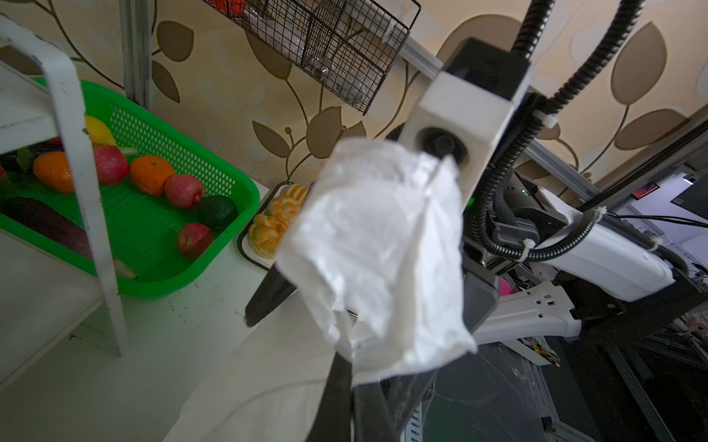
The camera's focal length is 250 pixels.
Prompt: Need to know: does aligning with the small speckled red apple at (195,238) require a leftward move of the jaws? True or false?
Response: True.

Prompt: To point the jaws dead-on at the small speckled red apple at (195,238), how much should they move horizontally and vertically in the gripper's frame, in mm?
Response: 251 millimetres to the left, then 115 millimetres down.

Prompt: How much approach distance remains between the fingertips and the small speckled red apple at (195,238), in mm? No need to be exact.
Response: 287 millimetres.

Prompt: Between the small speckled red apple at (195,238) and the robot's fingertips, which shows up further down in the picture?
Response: The robot's fingertips.

